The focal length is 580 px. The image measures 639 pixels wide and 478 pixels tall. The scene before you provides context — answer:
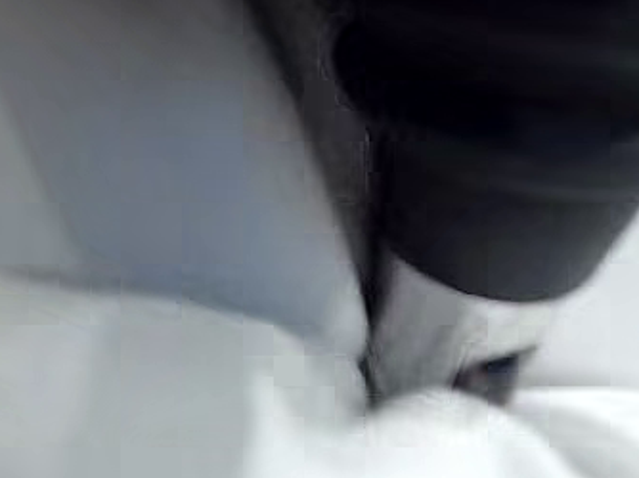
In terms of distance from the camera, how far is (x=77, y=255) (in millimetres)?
68

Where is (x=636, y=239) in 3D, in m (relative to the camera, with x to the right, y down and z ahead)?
(0.049, 0.000, 0.098)

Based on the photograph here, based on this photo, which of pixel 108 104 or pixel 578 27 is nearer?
pixel 578 27

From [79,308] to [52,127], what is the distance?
2.4 centimetres

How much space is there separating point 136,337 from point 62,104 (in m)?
0.032

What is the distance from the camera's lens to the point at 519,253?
67mm

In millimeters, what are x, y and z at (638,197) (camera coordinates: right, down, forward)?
(32, -4, 62)

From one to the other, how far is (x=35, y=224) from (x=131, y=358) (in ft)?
0.070

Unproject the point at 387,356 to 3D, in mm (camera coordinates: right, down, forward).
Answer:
(9, 16, 83)

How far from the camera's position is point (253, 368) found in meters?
0.064

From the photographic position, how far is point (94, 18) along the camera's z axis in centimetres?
7.3

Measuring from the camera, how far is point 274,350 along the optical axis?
0.067 metres

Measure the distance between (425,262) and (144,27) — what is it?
0.048 m

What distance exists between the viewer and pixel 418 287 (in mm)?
74

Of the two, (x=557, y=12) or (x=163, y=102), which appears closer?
(x=557, y=12)

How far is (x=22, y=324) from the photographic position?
61 mm

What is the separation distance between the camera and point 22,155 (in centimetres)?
6.8

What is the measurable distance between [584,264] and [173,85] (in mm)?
54

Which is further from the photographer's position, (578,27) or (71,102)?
(71,102)

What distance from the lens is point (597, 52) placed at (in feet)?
0.167

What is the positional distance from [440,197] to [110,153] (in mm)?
41
